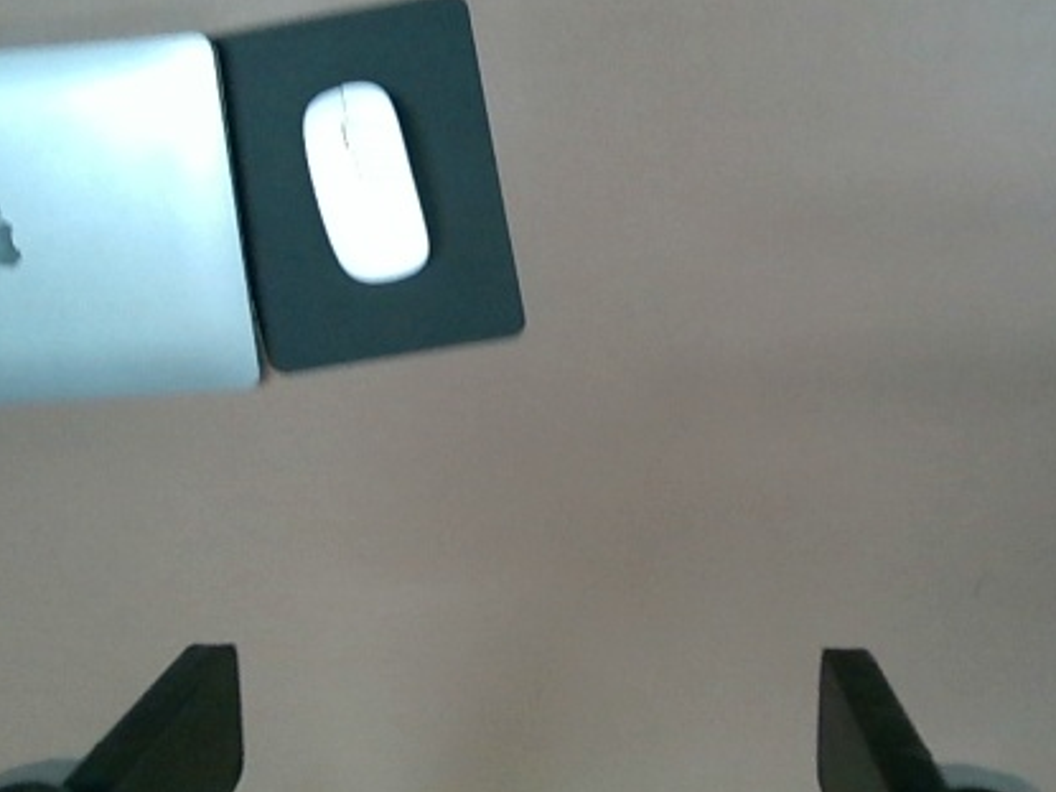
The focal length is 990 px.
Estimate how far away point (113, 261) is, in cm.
59.6
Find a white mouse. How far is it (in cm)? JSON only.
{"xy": [360, 164], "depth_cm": 57.6}
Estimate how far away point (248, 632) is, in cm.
65.6
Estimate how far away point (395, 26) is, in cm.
57.5
